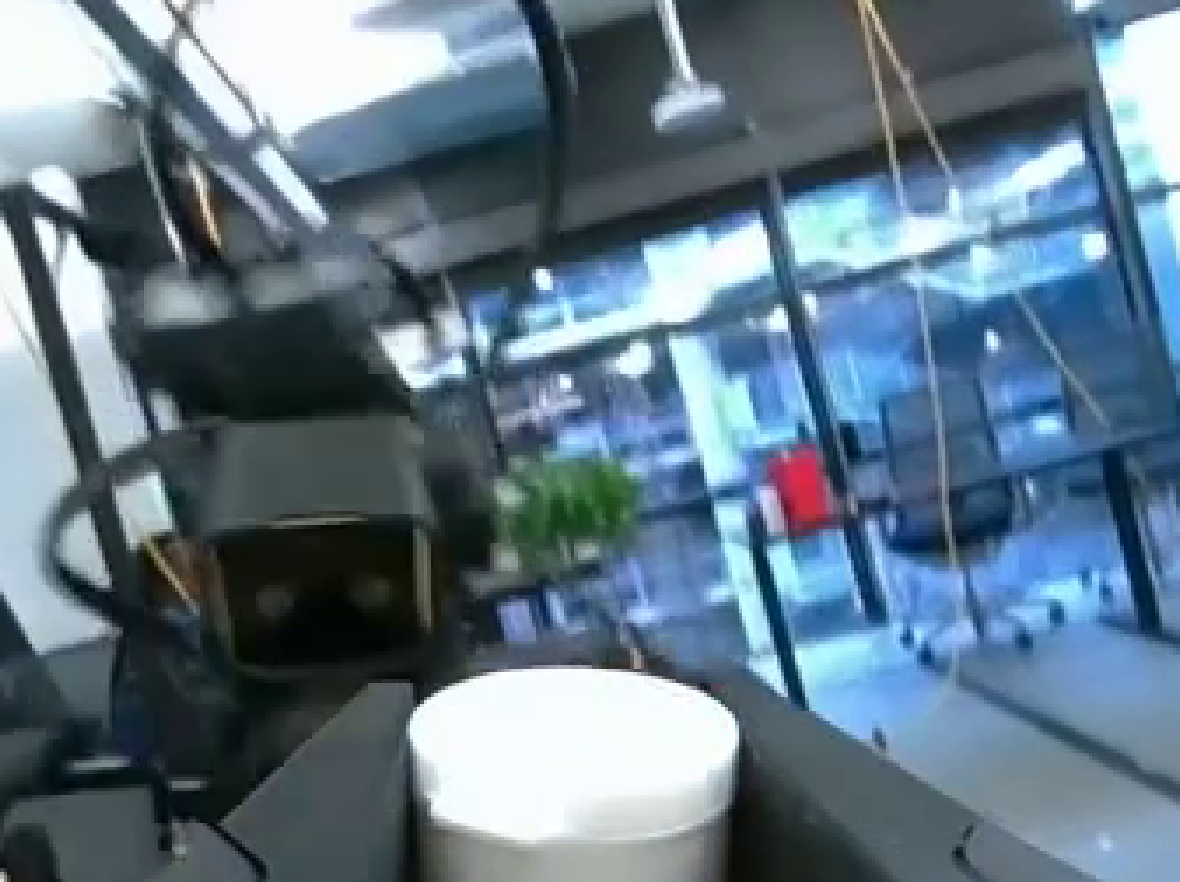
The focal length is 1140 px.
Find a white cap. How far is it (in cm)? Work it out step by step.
Pixel: (561, 750)
Edges: (414, 756), (737, 756)
Span in the image = 737 - 414 = 323 px
Physical span ≈ 2.5 cm
Distance from the camera = focal length * physical span / span in the image = 1140 * 2.5 / 323 = 8.8 cm
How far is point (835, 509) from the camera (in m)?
4.720
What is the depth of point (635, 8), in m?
4.858
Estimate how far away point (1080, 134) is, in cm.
473.6
